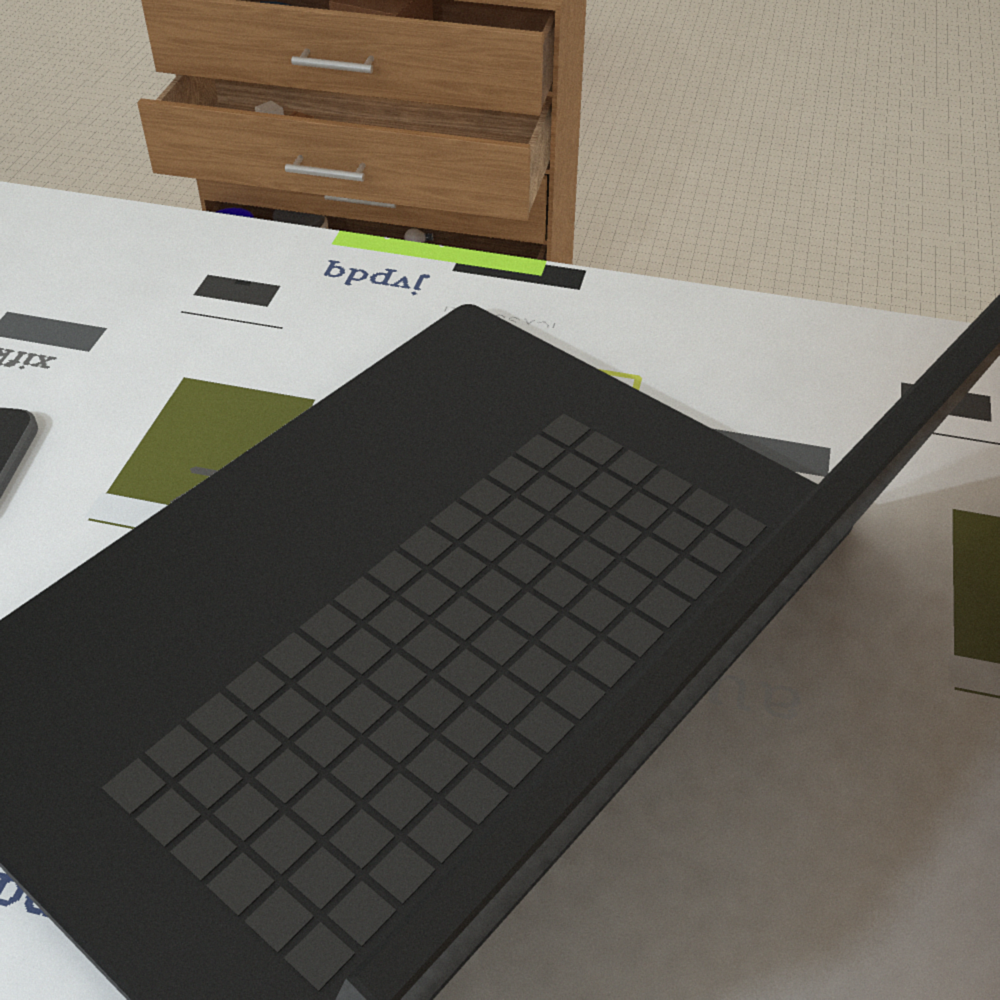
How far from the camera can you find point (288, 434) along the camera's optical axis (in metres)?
0.56

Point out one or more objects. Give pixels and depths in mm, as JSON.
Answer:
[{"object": "laptop", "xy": [398, 662], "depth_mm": 471}]

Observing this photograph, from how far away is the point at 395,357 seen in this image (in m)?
0.60

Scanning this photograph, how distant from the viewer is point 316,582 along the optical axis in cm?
50.0

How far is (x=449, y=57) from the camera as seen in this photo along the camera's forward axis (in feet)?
5.28

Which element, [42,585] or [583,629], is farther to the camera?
[42,585]

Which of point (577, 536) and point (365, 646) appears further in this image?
point (577, 536)

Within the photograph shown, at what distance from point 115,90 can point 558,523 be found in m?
2.54

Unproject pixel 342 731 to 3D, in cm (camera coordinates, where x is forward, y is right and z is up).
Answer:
(44.9, -5.8, -8.5)

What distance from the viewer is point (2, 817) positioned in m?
0.42

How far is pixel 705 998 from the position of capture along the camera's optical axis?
39.3 centimetres

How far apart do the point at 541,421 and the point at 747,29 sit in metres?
2.67

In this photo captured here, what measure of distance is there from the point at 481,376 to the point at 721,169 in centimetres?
204.3

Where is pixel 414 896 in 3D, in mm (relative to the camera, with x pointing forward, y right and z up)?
(405, -28, -132)

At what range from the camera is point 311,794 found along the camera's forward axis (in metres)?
0.43

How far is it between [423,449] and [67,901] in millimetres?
244

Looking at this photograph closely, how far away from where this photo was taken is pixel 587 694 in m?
0.46

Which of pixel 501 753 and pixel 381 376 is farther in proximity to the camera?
pixel 381 376
